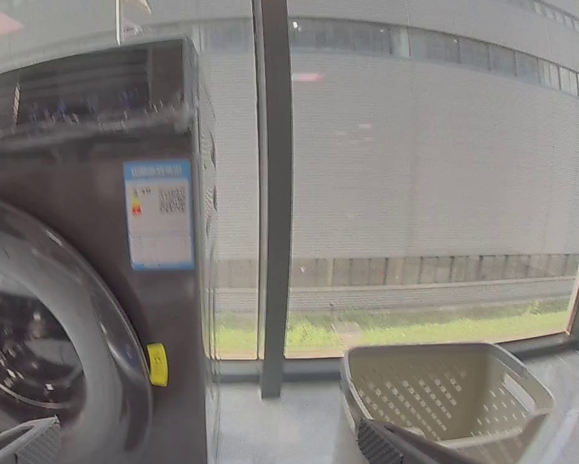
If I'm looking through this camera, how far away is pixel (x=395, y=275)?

about 1081 mm

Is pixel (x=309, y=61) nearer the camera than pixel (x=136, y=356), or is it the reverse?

pixel (x=136, y=356)

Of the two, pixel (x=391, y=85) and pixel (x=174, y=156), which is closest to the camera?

pixel (x=174, y=156)

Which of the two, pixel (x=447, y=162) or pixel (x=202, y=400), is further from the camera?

pixel (x=447, y=162)

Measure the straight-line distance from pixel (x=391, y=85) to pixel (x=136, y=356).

about 960 mm

